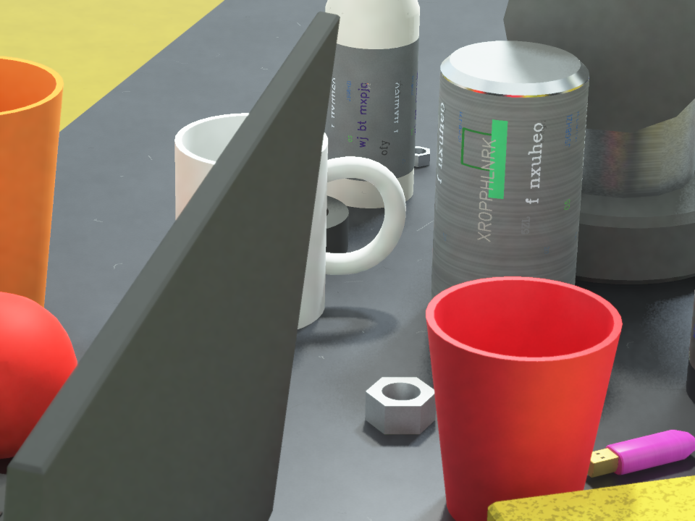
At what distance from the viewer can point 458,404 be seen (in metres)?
0.824

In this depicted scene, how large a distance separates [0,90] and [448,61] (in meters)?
0.206

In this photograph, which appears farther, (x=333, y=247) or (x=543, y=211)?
(x=333, y=247)

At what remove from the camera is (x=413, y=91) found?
1.128 metres

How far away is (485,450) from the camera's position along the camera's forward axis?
82.6 cm

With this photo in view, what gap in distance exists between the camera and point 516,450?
0.822 metres

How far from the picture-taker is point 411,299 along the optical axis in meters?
1.040

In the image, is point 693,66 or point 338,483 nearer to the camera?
point 338,483

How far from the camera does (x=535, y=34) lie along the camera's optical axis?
1028 millimetres

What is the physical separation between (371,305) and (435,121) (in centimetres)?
25.0

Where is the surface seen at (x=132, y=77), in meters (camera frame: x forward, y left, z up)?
(1.316, 0.127, 0.109)

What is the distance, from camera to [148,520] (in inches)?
23.46

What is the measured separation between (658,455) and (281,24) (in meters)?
0.593

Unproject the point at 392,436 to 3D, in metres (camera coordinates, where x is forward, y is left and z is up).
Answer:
(0.917, -0.019, -0.073)

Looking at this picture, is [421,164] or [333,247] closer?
[333,247]

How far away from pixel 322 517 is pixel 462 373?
0.288 ft

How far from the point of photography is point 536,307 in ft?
2.845
